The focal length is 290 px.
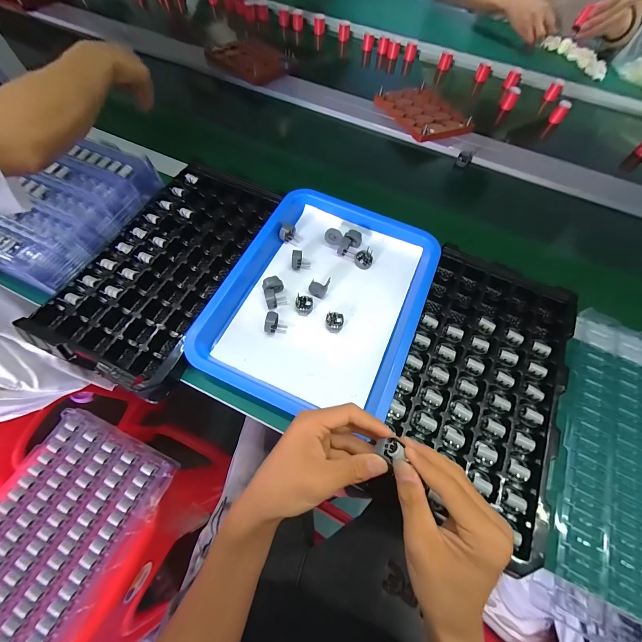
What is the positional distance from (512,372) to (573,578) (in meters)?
0.210

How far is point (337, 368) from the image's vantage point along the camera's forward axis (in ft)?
1.270

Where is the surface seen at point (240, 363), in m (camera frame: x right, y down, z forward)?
(-0.105, 0.055, 0.380)

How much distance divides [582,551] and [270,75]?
987mm

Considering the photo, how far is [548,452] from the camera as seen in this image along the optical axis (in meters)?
0.324

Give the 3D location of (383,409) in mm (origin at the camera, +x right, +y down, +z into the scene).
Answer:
(74, 104, 341)

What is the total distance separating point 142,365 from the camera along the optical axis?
1.214 feet

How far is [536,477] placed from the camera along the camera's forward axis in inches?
12.42

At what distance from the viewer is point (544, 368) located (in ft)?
1.215

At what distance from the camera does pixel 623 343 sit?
1.308ft

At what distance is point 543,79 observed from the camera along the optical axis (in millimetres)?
712

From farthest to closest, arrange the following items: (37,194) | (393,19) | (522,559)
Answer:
1. (393,19)
2. (37,194)
3. (522,559)

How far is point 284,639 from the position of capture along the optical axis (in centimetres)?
32.9

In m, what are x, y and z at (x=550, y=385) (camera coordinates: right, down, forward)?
(0.289, 0.080, 0.359)

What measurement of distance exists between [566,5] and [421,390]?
1.258m

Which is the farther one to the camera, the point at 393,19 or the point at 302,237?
the point at 393,19

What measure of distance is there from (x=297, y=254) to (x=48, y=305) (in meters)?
0.331

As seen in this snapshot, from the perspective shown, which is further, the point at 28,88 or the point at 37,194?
the point at 37,194

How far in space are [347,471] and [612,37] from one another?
1.153 meters

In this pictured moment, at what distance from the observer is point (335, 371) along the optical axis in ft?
1.265

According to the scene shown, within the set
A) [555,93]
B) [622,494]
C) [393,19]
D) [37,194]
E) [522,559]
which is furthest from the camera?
[393,19]

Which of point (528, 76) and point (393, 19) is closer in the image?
point (528, 76)

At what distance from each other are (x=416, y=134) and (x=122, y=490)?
86.7cm
